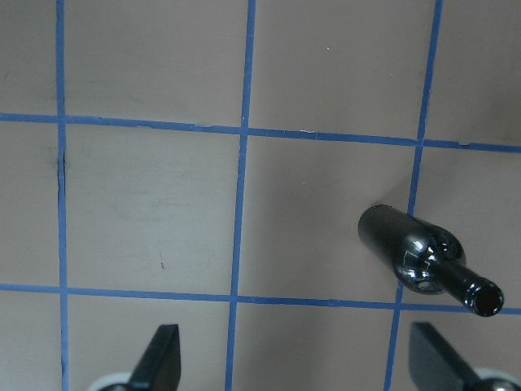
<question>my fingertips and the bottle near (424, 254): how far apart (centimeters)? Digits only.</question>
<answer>24.8</answer>
